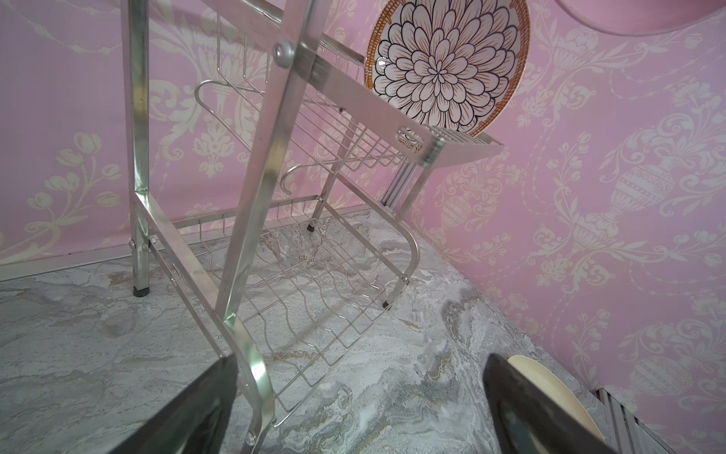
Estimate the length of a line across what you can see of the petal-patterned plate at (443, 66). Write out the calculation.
Real size ≈ 20.1 cm
Edge pixels: (365, 68), (524, 68)
Size in pixels = 524 - 365 = 159 px
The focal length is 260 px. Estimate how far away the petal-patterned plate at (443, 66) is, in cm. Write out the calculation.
Depth = focal length × real size / size in pixels = 260 × 20.1 / 159 = 32.9 cm
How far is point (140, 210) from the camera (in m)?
0.245
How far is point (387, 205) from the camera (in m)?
0.905
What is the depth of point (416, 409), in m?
0.371
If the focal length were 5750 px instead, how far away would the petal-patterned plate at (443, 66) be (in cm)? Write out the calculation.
Depth = focal length × real size / size in pixels = 5750 × 20.1 / 159 = 726.9 cm
